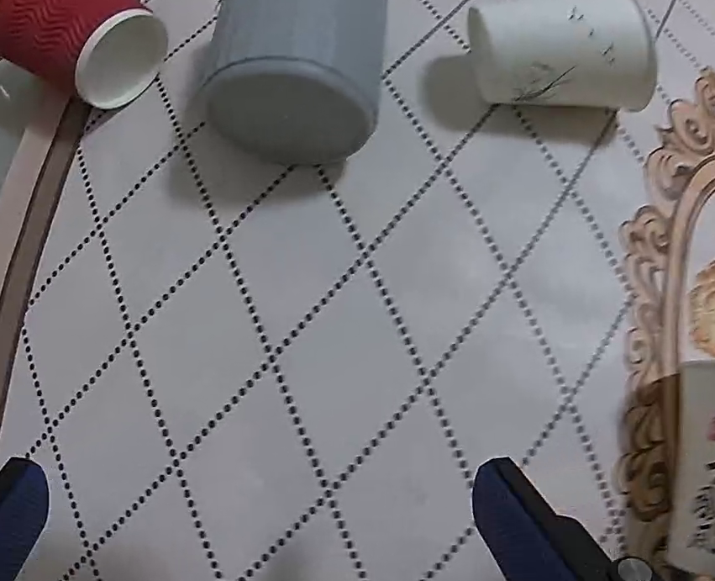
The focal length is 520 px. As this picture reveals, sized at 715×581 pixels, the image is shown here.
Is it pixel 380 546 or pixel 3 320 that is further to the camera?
pixel 3 320

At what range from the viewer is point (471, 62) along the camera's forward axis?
0.27 meters

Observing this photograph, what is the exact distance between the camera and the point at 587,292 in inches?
9.05

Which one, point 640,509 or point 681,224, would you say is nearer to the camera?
point 640,509

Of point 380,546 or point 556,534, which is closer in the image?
point 556,534

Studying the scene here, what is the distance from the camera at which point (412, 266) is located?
0.761 ft

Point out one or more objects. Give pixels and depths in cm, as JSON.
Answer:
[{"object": "round table", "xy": [170, 330], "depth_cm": 22.1}, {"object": "grey cup", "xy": [296, 51], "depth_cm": 18.1}, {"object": "red ribbed cup", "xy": [66, 22], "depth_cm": 20.5}]

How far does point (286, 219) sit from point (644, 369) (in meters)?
0.19

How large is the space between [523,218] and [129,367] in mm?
198

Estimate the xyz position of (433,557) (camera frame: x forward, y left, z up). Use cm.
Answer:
(19.3, -3.6, -11.0)

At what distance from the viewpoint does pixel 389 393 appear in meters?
0.21

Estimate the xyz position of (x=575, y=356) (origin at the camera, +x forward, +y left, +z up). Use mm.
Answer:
(221, -101, -29)

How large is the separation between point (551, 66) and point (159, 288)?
215 millimetres

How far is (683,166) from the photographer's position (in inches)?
10.01

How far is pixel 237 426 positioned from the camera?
8.22 inches

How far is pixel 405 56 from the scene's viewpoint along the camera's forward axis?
10.65 inches

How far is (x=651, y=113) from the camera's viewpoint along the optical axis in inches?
10.41

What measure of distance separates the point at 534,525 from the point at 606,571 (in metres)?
0.02
